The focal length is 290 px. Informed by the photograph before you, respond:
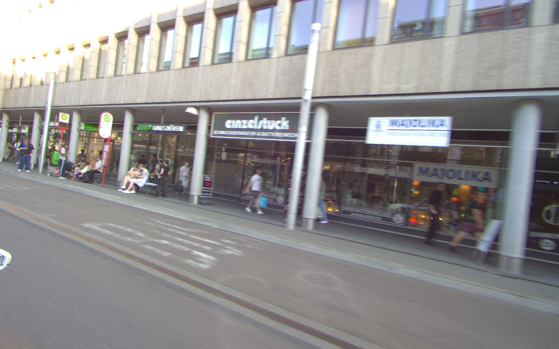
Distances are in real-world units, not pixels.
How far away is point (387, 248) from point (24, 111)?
82.7 feet

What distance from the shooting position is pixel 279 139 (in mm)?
9777

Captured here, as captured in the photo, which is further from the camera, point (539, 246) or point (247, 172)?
point (247, 172)

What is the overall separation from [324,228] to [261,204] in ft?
9.48

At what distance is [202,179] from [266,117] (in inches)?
148

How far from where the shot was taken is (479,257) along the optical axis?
8.07 metres

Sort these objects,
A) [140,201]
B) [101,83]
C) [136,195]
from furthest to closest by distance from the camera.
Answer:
1. [101,83]
2. [136,195]
3. [140,201]

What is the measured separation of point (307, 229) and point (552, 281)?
5.75 meters

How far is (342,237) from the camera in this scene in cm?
828

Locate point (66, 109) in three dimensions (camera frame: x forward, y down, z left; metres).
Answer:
(16.76, -4.11, 12.49)

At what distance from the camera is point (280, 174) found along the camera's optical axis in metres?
16.3

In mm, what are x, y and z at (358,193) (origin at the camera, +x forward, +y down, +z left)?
(13444, 505, -3619)

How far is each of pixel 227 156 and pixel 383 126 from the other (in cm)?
1406

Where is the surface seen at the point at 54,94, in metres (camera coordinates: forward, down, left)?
(17.36, -5.08, 13.69)

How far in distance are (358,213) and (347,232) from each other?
2.25 meters

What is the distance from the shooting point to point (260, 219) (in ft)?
32.3

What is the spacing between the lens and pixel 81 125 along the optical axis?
1865cm

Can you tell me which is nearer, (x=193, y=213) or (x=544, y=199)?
(x=193, y=213)

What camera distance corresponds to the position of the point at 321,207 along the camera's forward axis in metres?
10.9

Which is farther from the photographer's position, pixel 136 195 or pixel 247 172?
pixel 247 172

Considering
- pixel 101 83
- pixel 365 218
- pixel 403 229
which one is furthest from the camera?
pixel 101 83

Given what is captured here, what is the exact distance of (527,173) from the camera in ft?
21.0

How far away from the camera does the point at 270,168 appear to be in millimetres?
15540
